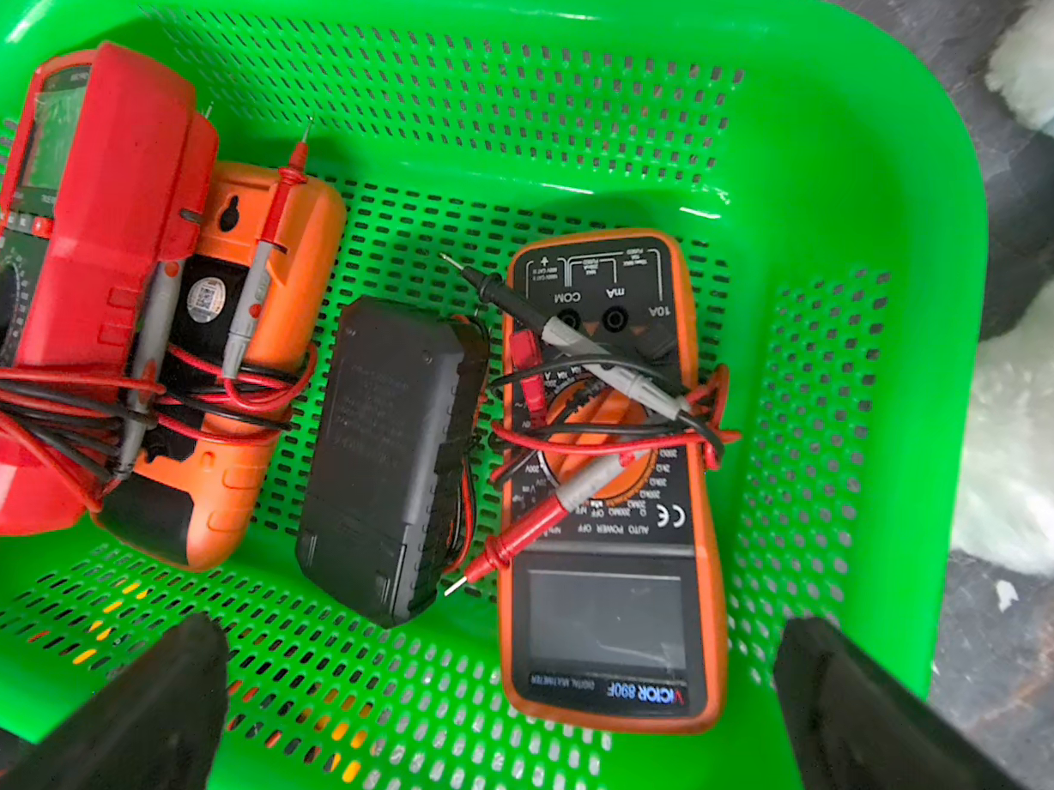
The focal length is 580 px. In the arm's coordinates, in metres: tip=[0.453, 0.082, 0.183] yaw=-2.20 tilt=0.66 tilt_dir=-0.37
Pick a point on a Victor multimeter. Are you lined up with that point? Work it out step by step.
Victor multimeter: at (608, 594)
Going straight down, the gripper lands at: (581, 518)
Offset right in the picture ≈ 0.009 m
Offset up in the picture ≈ -0.024 m
Picture right, in the arm's axes = (cos(yaw), sin(yaw)) = (cos(-2.20), sin(-2.20)) = (-0.589, -0.808)
Picture up, in the arm's axes = (-sin(yaw), cos(yaw)) = (0.808, -0.589)
Move = offset right · picture right + offset up · picture up = 0.009 · (-0.589, -0.808) + (-0.024) · (0.808, -0.589) = (-0.025, 0.007) m
New position = tip + move = (0.453, 0.082) + (-0.025, 0.007) = (0.428, 0.089) m
Distance to move = √((-0.025)² + 0.007²) = 0.026 m
Lined up (within 0.02 m)? 0.026 ≥ 0.02, so no
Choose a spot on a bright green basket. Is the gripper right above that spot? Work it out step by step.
Bright green basket: at (523, 105)
Going straight down, the gripper lands at: (581, 518)
Offset right in the picture ≈ -0.021 m
Offset up in the picture ≈ 0.149 m
Picture right, in the arm's axes = (cos(yaw), sin(yaw)) = (cos(-2.20), sin(-2.20)) = (-0.589, -0.808)
Picture up, in the arm's axes = (-sin(yaw), cos(yaw)) = (0.808, -0.589)
Move = offset right · picture right + offset up · picture up = -0.021 · (-0.589, -0.808) + 0.149 · (0.808, -0.589) = (0.133, -0.071) m
New position = tip + move = (0.453, 0.082) + (0.133, -0.071) = (0.586, 0.011) m
Distance to move = √(0.133² + (-0.071)²) = 0.151 m
Lined up (within 0.02 m)? 0.151 ≥ 0.02, so no
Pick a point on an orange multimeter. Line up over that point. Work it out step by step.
Orange multimeter: at (179, 509)
Going straight down, the gripper lands at: (581, 518)
Offset right in the picture ≈ -0.167 m
Offset up in the picture ≈ -0.002 m
Picture right, in the arm's axes = (cos(yaw), sin(yaw)) = (cos(-2.20), sin(-2.20)) = (-0.589, -0.808)
Picture up, in the arm's axes = (-sin(yaw), cos(yaw)) = (0.808, -0.589)
Move = offset right · picture right + offset up · picture up = -0.167 · (-0.589, -0.808) + (-0.002) · (0.808, -0.589) = (0.097, 0.136) m
New position = tip + move = (0.453, 0.082) + (0.097, 0.136) = (0.550, 0.218) m
Distance to move = √(0.097² + 0.136²) = 0.167 m
Lined up before the move (within 0.02 m)? 0.167 ≥ 0.02, so no
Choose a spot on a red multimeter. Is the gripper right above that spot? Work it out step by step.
Red multimeter: at (111, 162)
Going straight down, the gripper lands at: (581, 518)
Offset right in the picture ≈ -0.163 m
Offset up in the picture ≈ 0.119 m
Picture right, in the arm's axes = (cos(yaw), sin(yaw)) = (cos(-2.20), sin(-2.20)) = (-0.589, -0.808)
Picture up, in the arm's axes = (-sin(yaw), cos(yaw)) = (0.808, -0.589)
Move = offset right · picture right + offset up · picture up = -0.163 · (-0.589, -0.808) + 0.119 · (0.808, -0.589) = (0.192, 0.062) m
New position = tip + move = (0.453, 0.082) + (0.192, 0.062) = (0.645, 0.144) m
Distance to move = √(0.192² + 0.062²) = 0.202 m
Lined up (within 0.02 m)? 0.202 ≥ 0.02, so no
